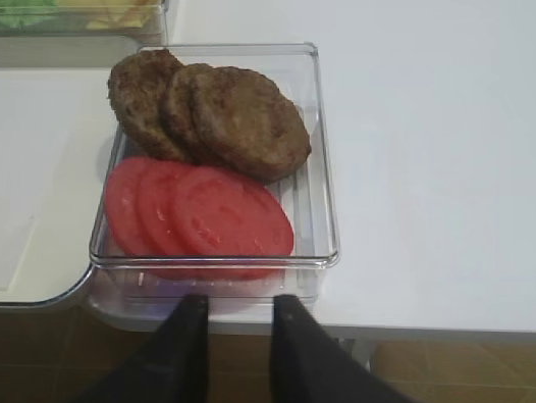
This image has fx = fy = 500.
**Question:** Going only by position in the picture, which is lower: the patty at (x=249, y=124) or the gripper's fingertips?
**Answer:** The gripper's fingertips.

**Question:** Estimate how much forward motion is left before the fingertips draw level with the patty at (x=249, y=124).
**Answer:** 22.4 centimetres.

